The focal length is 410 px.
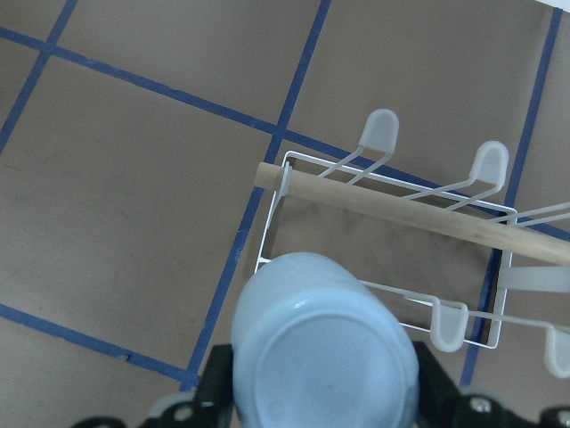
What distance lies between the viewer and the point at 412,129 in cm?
40.8

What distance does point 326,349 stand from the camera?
0.13m

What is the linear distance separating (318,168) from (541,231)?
0.23 meters

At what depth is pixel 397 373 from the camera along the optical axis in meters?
0.13

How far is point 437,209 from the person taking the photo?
217 mm

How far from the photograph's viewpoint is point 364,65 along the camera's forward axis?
416 mm

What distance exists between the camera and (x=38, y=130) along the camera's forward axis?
0.38 m

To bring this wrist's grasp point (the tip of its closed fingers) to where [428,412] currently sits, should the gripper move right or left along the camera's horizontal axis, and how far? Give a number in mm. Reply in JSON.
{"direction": "right", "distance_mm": 33}

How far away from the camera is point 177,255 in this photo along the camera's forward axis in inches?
14.73

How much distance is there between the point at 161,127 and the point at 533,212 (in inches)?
14.49

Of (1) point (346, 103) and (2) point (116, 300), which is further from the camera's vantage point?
(1) point (346, 103)

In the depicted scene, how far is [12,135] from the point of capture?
381 millimetres

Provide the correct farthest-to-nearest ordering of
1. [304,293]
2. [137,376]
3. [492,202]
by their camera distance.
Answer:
1. [492,202]
2. [137,376]
3. [304,293]

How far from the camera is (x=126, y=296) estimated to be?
366 mm

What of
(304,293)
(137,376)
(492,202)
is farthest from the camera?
(492,202)

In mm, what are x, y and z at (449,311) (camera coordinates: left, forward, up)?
(-89, 228, -54)

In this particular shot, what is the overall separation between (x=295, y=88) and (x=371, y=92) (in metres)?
0.08

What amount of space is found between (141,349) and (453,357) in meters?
0.28

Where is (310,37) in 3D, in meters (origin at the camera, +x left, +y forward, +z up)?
(-0.024, 0.417, 0.177)

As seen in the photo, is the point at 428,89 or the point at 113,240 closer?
the point at 113,240

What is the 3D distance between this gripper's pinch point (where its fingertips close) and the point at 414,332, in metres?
0.24

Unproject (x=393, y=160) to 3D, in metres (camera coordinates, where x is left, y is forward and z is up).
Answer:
(-0.103, 0.401, 0.052)

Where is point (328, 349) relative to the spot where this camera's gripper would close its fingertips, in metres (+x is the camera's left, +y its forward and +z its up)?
(-0.001, -0.033, 0.016)

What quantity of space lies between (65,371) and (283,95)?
31.6cm

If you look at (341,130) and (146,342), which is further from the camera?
(341,130)

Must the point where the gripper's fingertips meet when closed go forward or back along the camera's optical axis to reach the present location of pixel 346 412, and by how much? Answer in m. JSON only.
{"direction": "back", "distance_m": 0.034}

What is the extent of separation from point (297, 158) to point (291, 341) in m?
0.28
